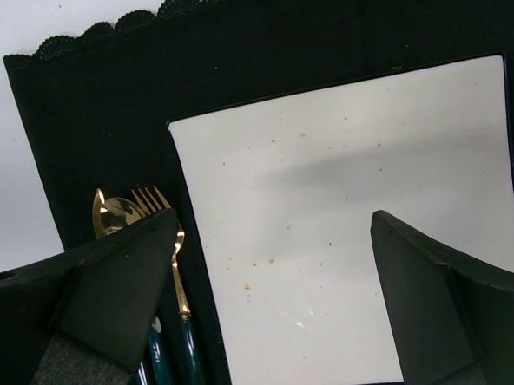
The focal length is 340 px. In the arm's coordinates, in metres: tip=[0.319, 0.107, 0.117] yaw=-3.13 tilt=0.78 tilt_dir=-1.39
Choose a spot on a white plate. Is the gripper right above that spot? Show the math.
White plate: pixel (290, 174)
Spot straight below the gripper: (299, 189)
Error right in the image ≈ -0.006 m
Error up in the image ≈ 0.010 m
Image right, in the arm's axes = (cos(yaw), sin(yaw)) = (cos(-3.13), sin(-3.13)) = (-1.000, -0.012)
Image up, in the arm's axes = (-sin(yaw), cos(yaw)) = (0.012, -1.000)
Move = error right * image right + error up * image up = -0.006 * (-1.000, -0.012) + 0.010 * (0.012, -1.000) = (0.006, -0.010) m
Target = tip + move = (0.319, 0.107) + (0.006, -0.010) = (0.325, 0.097) m
Distance to move = sqrt(0.006^2 + (-0.010)^2) = 0.012 m
Lined up (within 0.02 m)? 0.012 < 0.02, so yes
